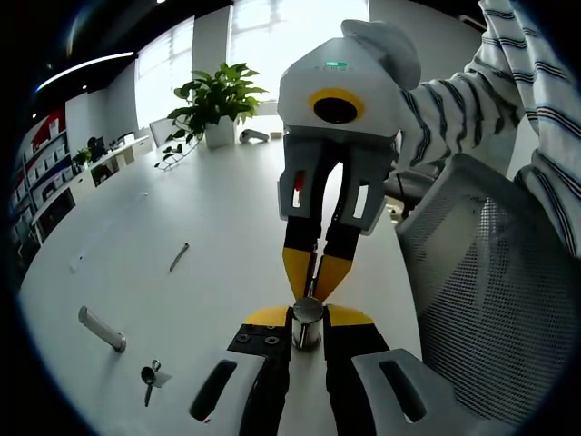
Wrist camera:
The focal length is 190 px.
Operator: The loose cotter pin @ (179, 257) vs the upright metal pin @ (308, 325): is the first one nearer the camera? Answer in JSON.
Robot: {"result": false}
Operator: which one closer to camera, pixel (179, 195) or pixel (310, 262)? Answer in JSON.
Robot: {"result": "pixel (310, 262)"}
Operator: i need the depth for pixel (203, 208)
Report lengths in mm. Answer in JSON.
Robot: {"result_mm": 322}
Operator: Quick one: depth of pixel (163, 122), in mm? Answer in JSON.
Robot: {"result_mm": 1093}
Operator: Given pixel (307, 211) and pixel (452, 236), return the one closer to the camera. Answer in JSON.
Robot: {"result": "pixel (307, 211)"}
Operator: Now find how far the upright metal pin @ (308, 325) is from the loose cotter pin @ (179, 257). Report lengths in mm. Answer in JSON.
Robot: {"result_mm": 207}
Operator: distance camera pixel (391, 276)
Report lengths in mm. Answer in JSON.
Robot: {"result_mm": 209}
